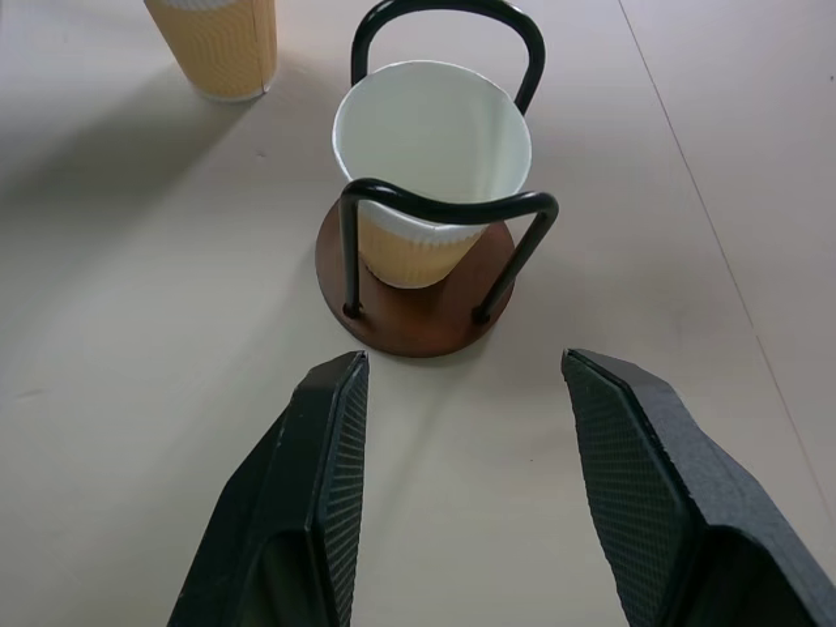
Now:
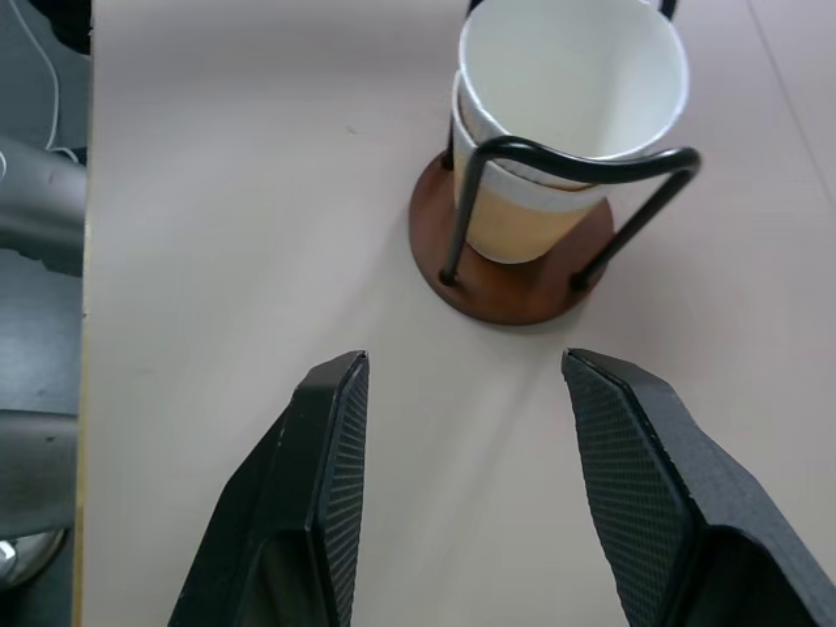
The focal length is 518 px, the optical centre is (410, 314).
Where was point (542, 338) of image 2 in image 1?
[449, 370]
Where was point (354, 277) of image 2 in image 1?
[261, 312]
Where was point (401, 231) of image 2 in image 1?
[310, 265]
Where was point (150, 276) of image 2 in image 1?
[44, 313]
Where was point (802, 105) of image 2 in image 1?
[693, 144]
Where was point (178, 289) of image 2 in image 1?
[73, 326]
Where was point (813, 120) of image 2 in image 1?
[702, 158]
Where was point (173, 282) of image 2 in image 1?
[68, 320]
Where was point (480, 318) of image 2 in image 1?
[385, 350]
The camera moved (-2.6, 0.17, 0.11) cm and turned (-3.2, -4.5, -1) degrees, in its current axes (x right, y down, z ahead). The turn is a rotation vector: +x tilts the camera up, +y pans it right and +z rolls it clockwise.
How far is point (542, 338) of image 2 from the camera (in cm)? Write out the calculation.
In image 1: (449, 370)
Lens distortion: small
With the camera's turn undone = (449, 370) rotated by (3.2, 4.5, 1) degrees = (489, 342)
Parallax in x = 489 - 542 = -53 px
Pixels from centre = 489 - 410 = 79 px
Depth = (focal length * move right - pixels from centre * move ahead) / parallax = (518 * (-2.6) - 79 * 0.11) / (-53) = (-1346.8 - 8.69) / (-53) = -1355.49 / (-53) = 25.6 cm
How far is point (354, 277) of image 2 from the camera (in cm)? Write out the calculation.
In image 1: (261, 312)
Lens distortion: small
With the camera's turn undone = (261, 312) rotated by (3.2, 4.5, 1) degrees = (304, 281)
Parallax in x = 304 - 354 = -50 px
Pixels from centre = 304 - 410 = -106 px
Depth = (focal length * move right - pixels from centre * move ahead) / parallax = (518 * (-2.6) - (-106) * 0.11) / (-50) = (-1346.8 - (-11.66)) / (-50) = -1335.14 / (-50) = 26.7 cm
